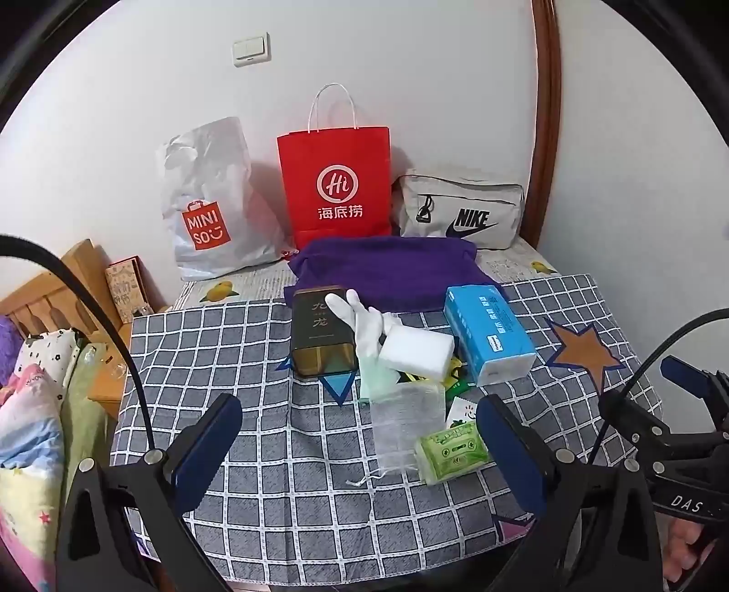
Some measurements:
Is the gap between the camera and point column 470, row 481 smaller than 5.8 inches? Reply YES or NO.
NO
How far off is point column 160, row 283 from whoever took this picture? [inches] Number only.
29.4
Depth reading at point column 257, row 85? [inches] Number only.
17.9
How far into the scene is point column 298, row 501, counting from the camera? [inches] Number only.
9.5
farther from camera: point column 173, row 421 than point column 530, row 257? Reply YES or NO.
NO
I want to know how far point column 367, row 221 is from the camera. [inches] Number only.
23.2
